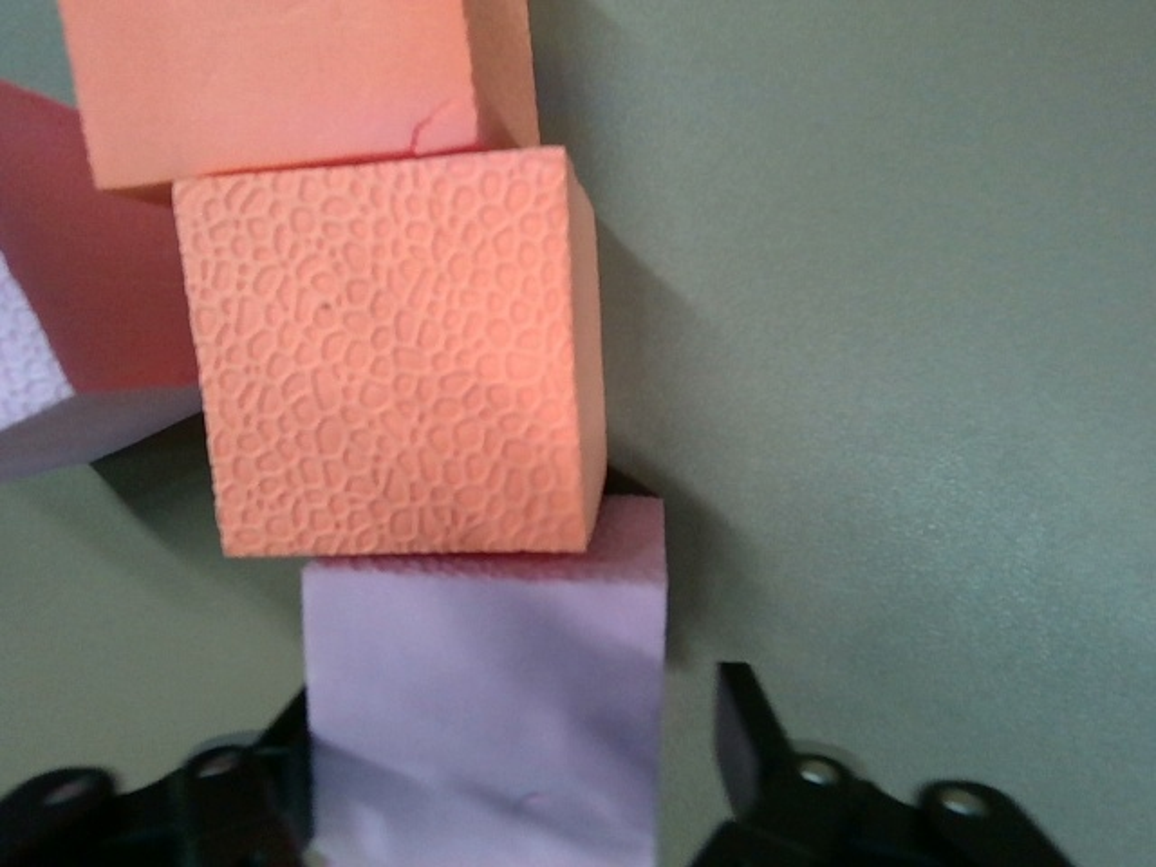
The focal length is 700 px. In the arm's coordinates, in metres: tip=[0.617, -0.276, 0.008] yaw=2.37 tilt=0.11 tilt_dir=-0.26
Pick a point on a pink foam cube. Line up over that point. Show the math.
Pink foam cube: at (98, 362)
Spot straight below the gripper: (539, 705)
Error right in the image: about -0.068 m
Error up in the image: about 0.083 m
Image right, in the arm's axes = (cos(yaw), sin(yaw)) = (cos(2.37), sin(2.37)) = (-0.717, 0.697)
Image up, in the arm's axes = (-sin(yaw), cos(yaw)) = (-0.697, -0.717)
Move = error right * image right + error up * image up = -0.068 * (-0.717, 0.697) + 0.083 * (-0.697, -0.717) = (-0.009, -0.107) m
New position = tip + move = (0.617, -0.276) + (-0.009, -0.107) = (0.608, -0.383) m
Distance to move = sqrt((-0.009)^2 + (-0.107)^2) = 0.107 m
Lined up to begin with (within 0.02 m)? 0.107 >= 0.02, so no
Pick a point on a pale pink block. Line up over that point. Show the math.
Pale pink block: at (488, 687)
Spot straight below the gripper: (539, 705)
Error right in the image: about 0.000 m
Error up in the image: about 0.029 m
Image right, in the arm's axes = (cos(yaw), sin(yaw)) = (cos(2.37), sin(2.37)) = (-0.717, 0.697)
Image up, in the arm's axes = (-sin(yaw), cos(yaw)) = (-0.697, -0.717)
Move = error right * image right + error up * image up = 0.000 * (-0.717, 0.697) + 0.029 * (-0.697, -0.717) = (-0.020, -0.021) m
New position = tip + move = (0.617, -0.276) + (-0.020, -0.021) = (0.597, -0.297) m
Distance to move = sqrt((-0.020)^2 + (-0.021)^2) = 0.029 m
Lined up to begin with (within 0.02 m)? 0.029 >= 0.02, so no
